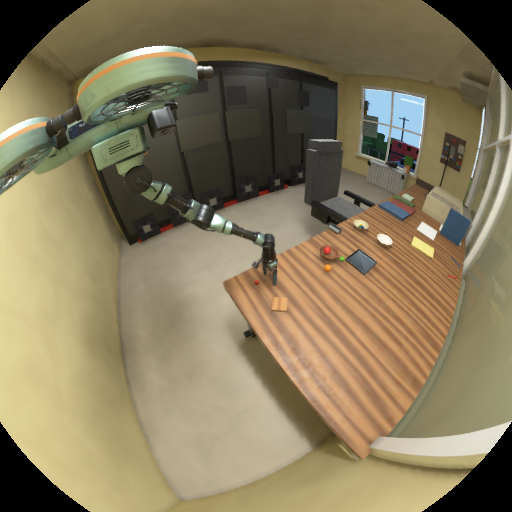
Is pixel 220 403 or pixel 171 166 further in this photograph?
pixel 171 166

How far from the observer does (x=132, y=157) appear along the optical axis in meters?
0.402

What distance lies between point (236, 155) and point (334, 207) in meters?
1.961

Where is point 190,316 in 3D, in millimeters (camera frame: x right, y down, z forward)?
(-649, 599, 1675)

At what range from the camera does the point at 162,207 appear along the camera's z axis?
268.7 centimetres

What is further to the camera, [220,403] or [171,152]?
[171,152]

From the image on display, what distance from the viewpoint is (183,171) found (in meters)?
2.564

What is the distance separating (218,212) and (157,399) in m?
2.912

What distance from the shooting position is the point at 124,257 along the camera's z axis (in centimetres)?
246.6

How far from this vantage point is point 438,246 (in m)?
1.044

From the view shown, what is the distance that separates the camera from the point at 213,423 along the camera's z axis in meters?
0.936

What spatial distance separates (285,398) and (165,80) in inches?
65.03

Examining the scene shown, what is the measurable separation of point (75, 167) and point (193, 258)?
7.226ft

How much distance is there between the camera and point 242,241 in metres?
2.493

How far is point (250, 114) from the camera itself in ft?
8.119

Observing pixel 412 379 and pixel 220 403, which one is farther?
pixel 220 403

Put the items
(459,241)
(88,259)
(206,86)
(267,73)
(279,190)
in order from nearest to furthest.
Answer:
(459,241)
(88,259)
(206,86)
(267,73)
(279,190)

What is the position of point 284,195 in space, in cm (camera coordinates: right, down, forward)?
(57.0, -121.1, 351.4)

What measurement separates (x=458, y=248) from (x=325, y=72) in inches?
199.69

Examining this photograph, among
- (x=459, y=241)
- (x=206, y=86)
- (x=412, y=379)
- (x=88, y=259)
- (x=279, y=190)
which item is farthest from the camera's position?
(x=279, y=190)

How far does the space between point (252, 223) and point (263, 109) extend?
2115mm

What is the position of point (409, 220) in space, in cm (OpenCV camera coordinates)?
(151.4, -35.0, 134.5)

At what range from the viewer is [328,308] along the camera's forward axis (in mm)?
815
